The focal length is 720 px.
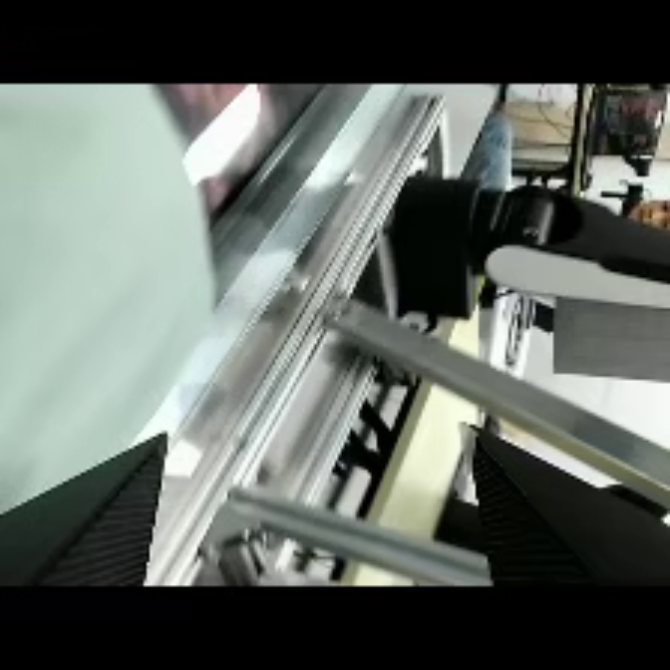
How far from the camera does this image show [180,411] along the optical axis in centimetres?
41.3

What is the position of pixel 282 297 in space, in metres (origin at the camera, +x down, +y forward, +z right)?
(-0.035, 0.523, -0.022)

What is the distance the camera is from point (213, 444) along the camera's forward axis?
461mm

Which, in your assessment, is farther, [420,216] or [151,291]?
[420,216]

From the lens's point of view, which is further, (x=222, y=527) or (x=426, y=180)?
(x=426, y=180)

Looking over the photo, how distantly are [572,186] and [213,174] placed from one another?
2605mm

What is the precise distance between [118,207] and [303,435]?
29.8cm

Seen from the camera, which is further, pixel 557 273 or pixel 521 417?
pixel 557 273

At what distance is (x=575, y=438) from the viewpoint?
42.4cm

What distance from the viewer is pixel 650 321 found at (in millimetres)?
1507

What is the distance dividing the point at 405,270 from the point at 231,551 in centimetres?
34.6

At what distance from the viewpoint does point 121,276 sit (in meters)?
0.34

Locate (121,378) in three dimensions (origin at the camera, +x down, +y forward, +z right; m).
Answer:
(0.016, 0.355, -0.095)

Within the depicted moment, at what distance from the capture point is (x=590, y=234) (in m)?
0.60

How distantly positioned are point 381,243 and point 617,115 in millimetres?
2449

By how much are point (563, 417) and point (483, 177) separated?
1.94m

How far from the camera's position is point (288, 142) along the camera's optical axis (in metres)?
0.52

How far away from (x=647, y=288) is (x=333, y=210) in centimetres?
26.1

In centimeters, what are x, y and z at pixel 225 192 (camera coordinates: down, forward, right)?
(-9.6, 44.9, -5.4)

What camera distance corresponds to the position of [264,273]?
476 millimetres

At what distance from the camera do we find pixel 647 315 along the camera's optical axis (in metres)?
1.49
